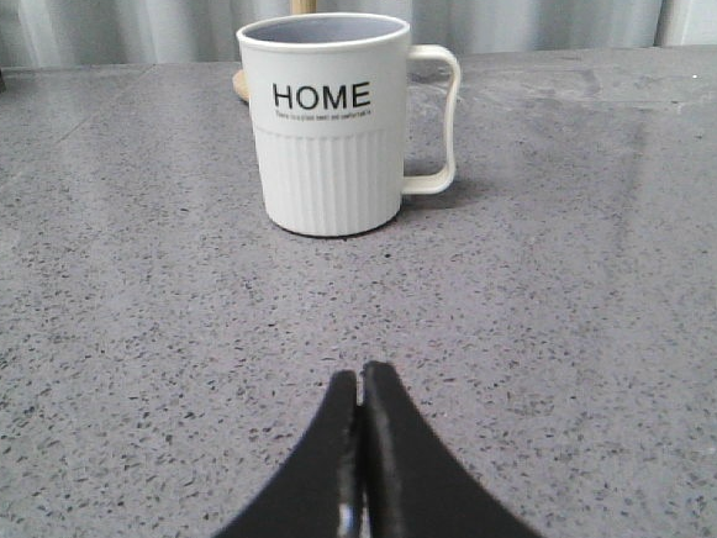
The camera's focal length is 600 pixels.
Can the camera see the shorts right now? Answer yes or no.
No.
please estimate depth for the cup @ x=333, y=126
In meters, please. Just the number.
0.273
